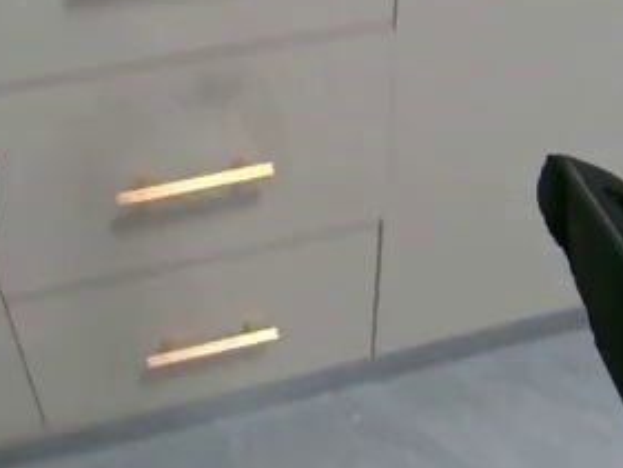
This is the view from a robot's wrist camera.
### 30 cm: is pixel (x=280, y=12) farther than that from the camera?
yes

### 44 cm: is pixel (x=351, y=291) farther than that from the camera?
yes

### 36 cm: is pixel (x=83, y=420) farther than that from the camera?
yes

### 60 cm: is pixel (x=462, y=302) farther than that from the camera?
yes

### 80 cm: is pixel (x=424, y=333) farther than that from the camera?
yes

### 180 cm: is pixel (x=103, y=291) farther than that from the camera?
no

